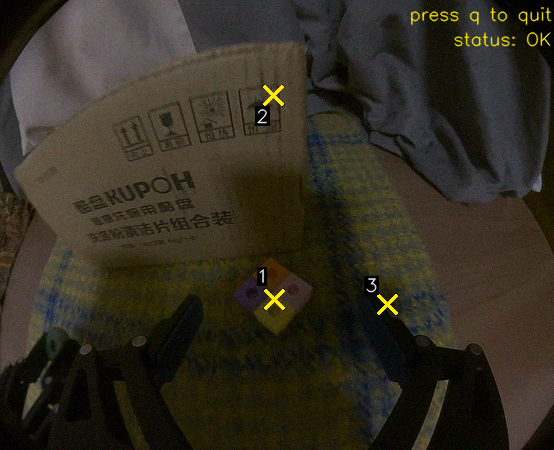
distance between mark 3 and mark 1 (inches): 4
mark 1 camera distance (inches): 5
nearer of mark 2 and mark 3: mark 2
